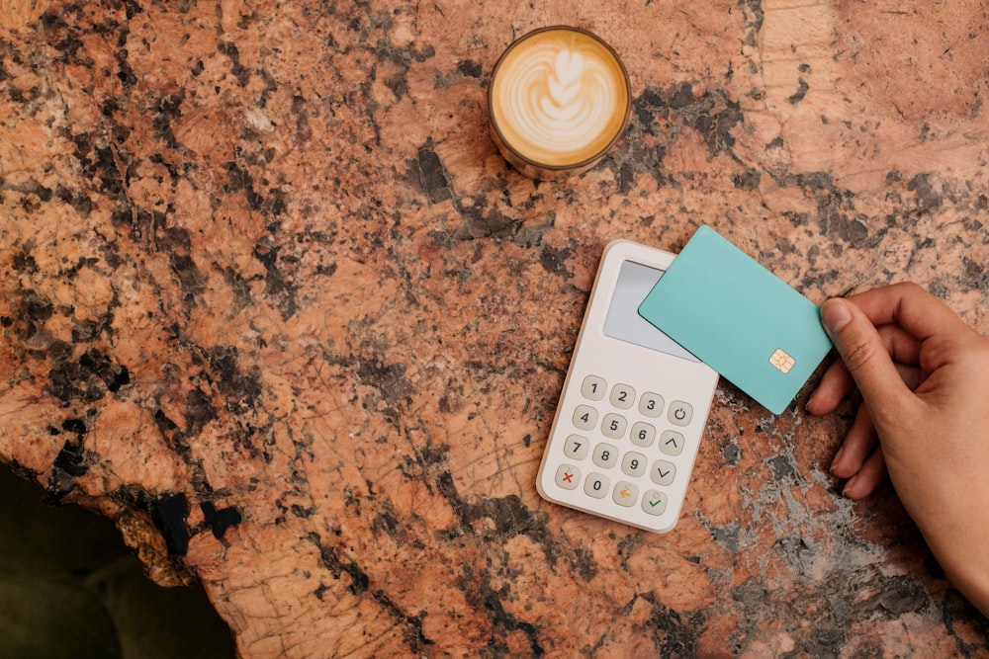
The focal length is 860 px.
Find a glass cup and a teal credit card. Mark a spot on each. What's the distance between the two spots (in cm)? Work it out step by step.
Glass cup: at (557, 101), depth ≈ 39.4 cm
Teal credit card: at (738, 319), depth ≈ 43.3 cm
Gap across the image ≈ 13.7 cm
Depth gap = 43.3 - 39.4 = 3.9 cm
Straight-line distance = √(gap across the image² + depth gap²) = √(13.7² + 3.9²) = 14.2 cm
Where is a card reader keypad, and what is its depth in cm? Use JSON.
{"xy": [624, 445], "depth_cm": 42.8}
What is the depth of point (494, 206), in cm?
43.5
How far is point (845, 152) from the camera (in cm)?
45.1
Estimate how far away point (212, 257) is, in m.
0.423
